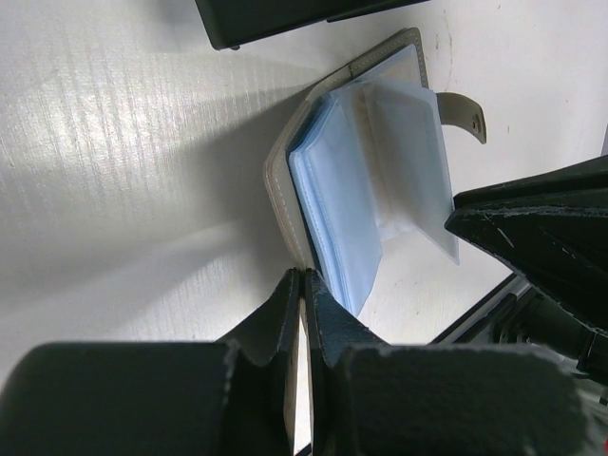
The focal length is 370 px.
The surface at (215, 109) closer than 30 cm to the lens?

Yes.

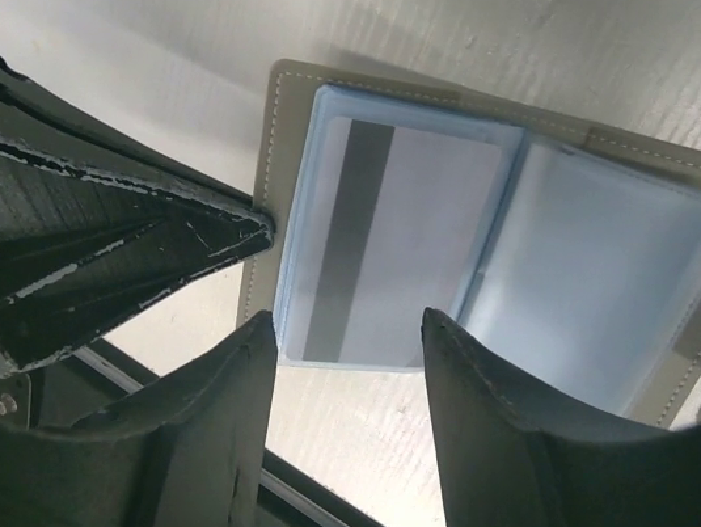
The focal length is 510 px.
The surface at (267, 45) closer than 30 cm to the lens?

Yes.

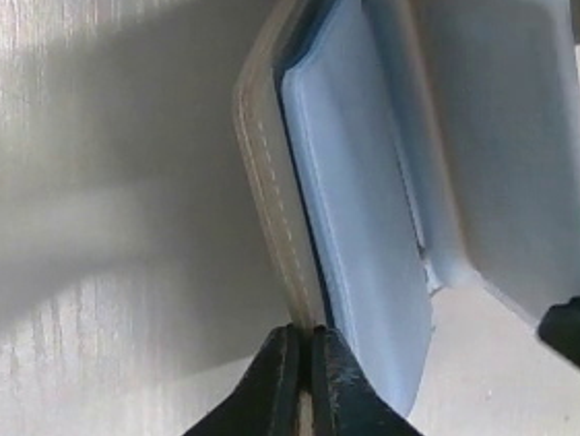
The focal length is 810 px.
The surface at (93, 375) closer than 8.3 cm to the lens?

No.

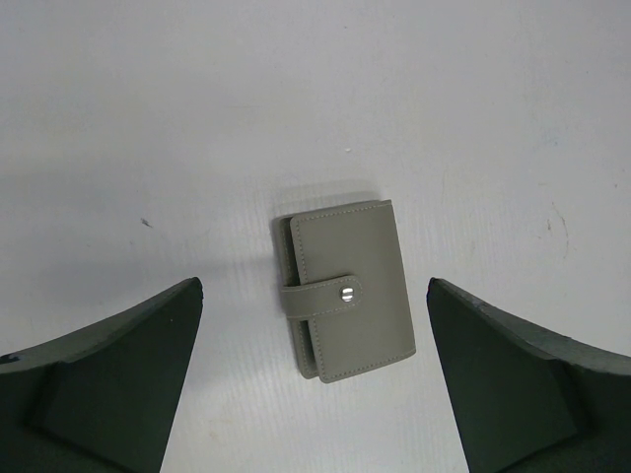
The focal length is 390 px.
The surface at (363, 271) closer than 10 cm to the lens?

No.

